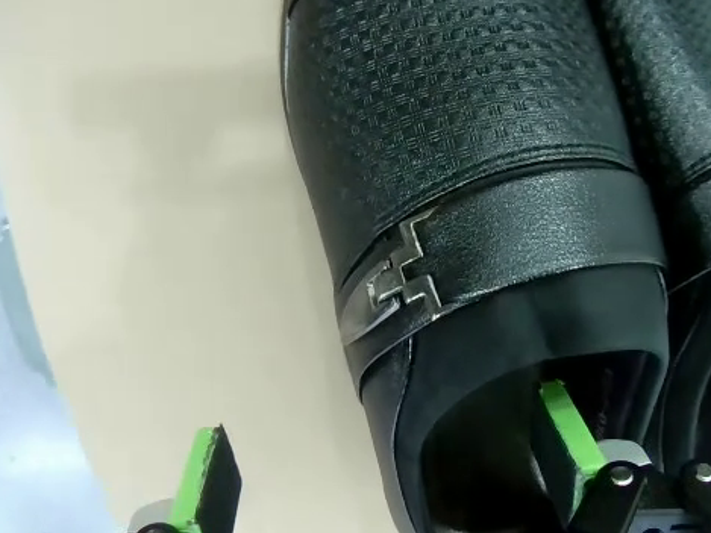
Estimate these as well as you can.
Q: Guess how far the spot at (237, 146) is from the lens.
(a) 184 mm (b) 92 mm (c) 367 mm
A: a
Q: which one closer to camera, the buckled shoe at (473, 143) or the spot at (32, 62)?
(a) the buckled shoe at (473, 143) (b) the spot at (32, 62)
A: a
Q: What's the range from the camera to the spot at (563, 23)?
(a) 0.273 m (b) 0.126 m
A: b
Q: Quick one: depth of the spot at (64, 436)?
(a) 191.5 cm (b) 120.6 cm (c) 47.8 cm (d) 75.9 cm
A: b
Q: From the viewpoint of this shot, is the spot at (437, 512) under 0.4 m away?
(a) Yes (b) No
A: a
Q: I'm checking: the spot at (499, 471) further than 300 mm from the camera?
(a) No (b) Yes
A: a
